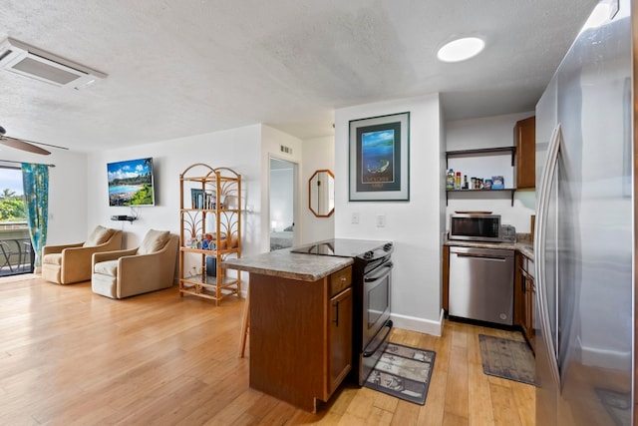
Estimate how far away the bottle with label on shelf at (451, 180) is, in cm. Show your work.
Edge pixels: (450, 168), (450, 190)
True size ≈ 26.7 cm
Size in pixels = 190 − 168 = 22 px
Focal length ≈ 280 px
Distance from the camera = focal length × true size / size in pixels = 280 × 26.7 / 22 = 339.8 cm
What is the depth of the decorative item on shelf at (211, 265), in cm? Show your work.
Edge pixels: (211, 255), (211, 276)
True size ≈ 30.4 cm
Size in pixels = 276 − 255 = 21 px
Distance from the camera = focal length × true size / size in pixels = 280 × 30.4 / 21 = 405.3 cm
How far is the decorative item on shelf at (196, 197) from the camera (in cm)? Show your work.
Edge pixels: (197, 188), (197, 209)
True size ≈ 29.4 cm
Size in pixels = 209 − 188 = 21 px
Distance from the camera = focal length × true size / size in pixels = 280 × 29.4 / 21 = 392.0 cm
